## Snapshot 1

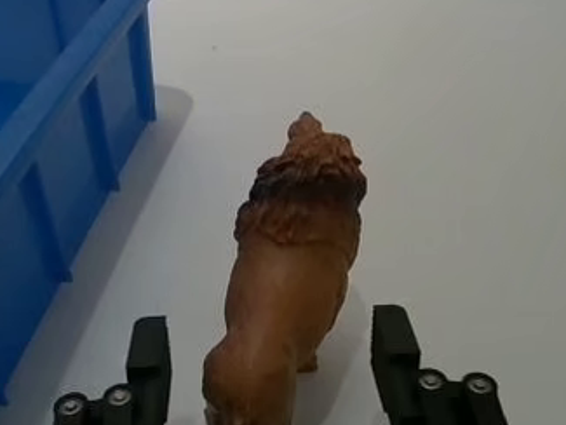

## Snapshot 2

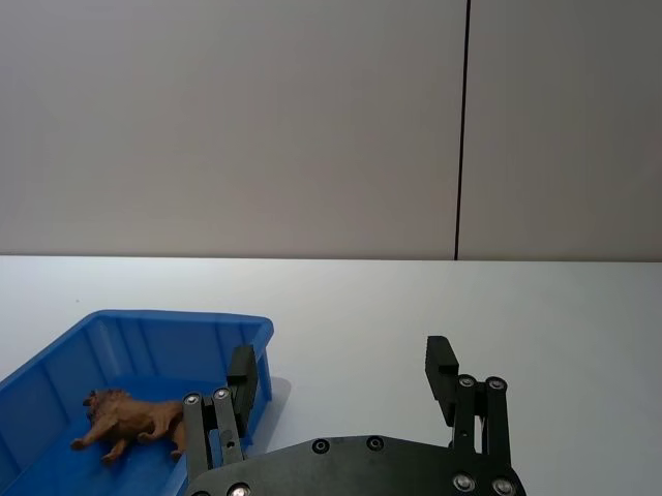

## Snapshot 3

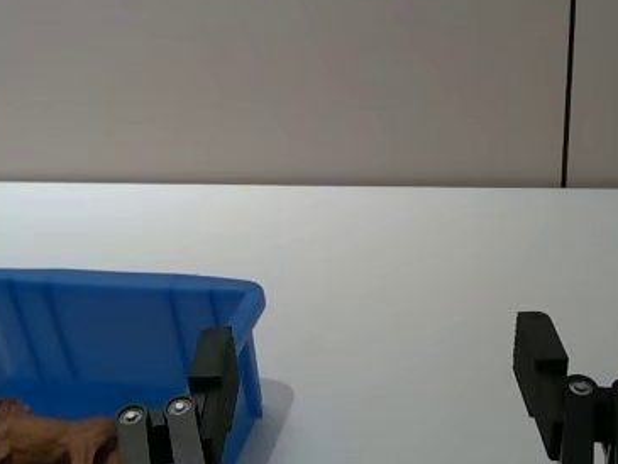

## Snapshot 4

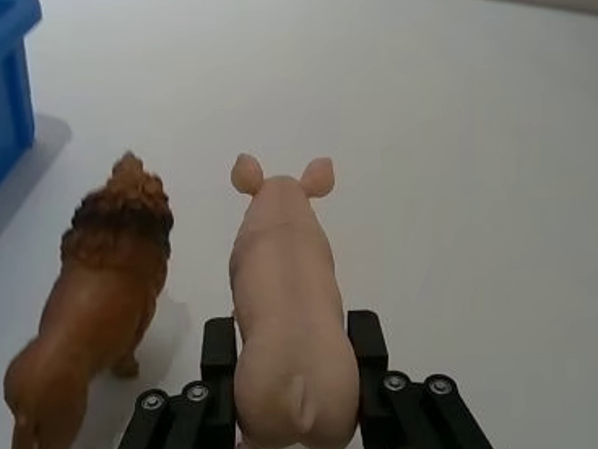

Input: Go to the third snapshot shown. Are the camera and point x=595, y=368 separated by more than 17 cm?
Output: yes
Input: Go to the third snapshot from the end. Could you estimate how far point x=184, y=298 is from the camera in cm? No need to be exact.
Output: 54
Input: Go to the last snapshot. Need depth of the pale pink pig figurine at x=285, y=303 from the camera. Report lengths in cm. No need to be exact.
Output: 16
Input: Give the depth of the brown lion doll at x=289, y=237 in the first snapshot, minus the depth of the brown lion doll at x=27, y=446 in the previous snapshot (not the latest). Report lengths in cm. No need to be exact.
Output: -15
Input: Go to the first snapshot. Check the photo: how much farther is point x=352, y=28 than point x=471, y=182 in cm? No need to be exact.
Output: 9
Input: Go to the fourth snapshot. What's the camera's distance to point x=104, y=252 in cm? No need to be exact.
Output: 19
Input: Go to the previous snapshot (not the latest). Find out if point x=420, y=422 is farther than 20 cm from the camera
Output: yes
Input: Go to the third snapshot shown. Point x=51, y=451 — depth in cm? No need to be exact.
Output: 34
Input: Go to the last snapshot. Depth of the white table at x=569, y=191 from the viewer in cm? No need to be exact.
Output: 34
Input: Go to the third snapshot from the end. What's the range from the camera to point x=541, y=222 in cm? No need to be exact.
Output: 55
